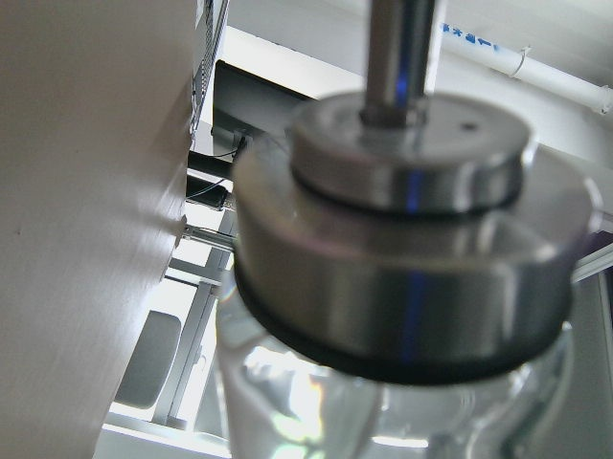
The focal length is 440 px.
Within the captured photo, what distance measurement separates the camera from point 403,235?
0.30m

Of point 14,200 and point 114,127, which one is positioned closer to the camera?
point 14,200

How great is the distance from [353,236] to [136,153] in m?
0.40

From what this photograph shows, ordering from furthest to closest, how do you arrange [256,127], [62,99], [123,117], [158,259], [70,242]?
[158,259]
[256,127]
[123,117]
[70,242]
[62,99]

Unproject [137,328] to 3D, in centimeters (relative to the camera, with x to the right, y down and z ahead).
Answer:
(-39.0, 23.1, 101.5)

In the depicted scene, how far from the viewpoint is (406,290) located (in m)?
0.28

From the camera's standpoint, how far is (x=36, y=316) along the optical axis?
1.411 feet

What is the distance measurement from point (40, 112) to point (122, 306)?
53.3cm

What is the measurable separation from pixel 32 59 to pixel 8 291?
0.612 ft

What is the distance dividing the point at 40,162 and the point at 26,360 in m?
0.22

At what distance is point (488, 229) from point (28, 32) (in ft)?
1.11

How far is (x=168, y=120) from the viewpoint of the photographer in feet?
2.27

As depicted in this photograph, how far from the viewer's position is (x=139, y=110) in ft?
1.77

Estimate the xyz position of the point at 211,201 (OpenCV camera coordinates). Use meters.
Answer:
(-0.258, -0.072, 1.186)

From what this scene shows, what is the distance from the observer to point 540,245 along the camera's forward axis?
35.1cm

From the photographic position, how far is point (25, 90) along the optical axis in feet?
0.97

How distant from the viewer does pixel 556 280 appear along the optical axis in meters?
0.38

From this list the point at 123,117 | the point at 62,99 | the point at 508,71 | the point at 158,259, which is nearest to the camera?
the point at 62,99

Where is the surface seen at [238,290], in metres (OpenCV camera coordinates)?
(-0.052, 0.047, 0.335)

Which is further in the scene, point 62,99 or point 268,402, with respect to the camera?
point 62,99

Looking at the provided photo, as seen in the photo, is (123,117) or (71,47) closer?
(71,47)

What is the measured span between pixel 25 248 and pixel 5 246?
0.111 ft

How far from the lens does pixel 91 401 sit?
0.78 metres
